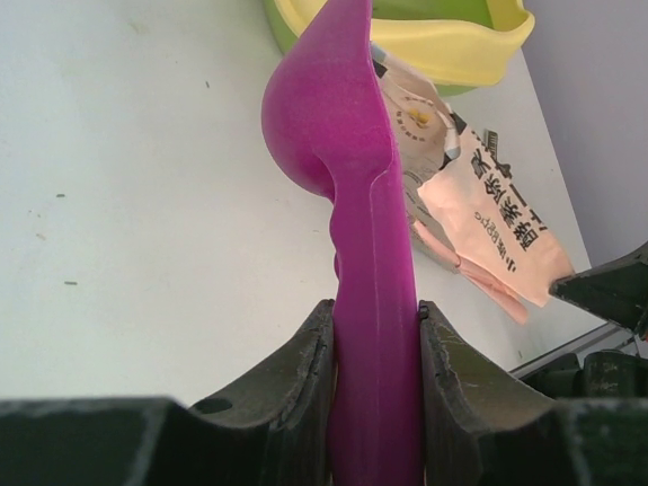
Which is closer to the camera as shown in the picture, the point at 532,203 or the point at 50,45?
the point at 50,45

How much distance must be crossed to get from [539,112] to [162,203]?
69.6 centimetres

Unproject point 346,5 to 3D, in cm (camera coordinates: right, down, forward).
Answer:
(0.9, -8.9, 18.3)

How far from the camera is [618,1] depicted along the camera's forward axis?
0.773 metres

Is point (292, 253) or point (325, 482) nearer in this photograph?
point (325, 482)

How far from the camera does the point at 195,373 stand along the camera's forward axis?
16.79 inches

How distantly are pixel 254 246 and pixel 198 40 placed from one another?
222 mm

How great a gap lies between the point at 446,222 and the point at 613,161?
0.622 metres

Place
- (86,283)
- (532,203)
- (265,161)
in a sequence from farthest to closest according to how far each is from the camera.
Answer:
(532,203), (265,161), (86,283)

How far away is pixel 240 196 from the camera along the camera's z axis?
1.620ft

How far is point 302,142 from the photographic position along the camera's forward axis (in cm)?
16.6

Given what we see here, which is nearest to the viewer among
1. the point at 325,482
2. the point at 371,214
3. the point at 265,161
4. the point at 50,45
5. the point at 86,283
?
the point at 325,482

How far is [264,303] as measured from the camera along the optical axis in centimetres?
47.6

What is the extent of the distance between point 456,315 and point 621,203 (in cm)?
44.8

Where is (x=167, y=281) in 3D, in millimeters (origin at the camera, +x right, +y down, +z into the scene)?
(-133, 33, 436)

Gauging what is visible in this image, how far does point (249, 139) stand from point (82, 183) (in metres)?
0.164

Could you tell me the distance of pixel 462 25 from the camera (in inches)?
20.59

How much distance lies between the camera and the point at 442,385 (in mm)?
81

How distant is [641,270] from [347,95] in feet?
1.137

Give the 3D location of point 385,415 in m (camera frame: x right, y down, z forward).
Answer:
(0.014, 0.040, 0.110)

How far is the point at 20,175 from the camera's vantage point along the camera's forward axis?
40.3cm

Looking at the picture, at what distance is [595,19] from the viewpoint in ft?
2.648

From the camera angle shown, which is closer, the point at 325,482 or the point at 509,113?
the point at 325,482
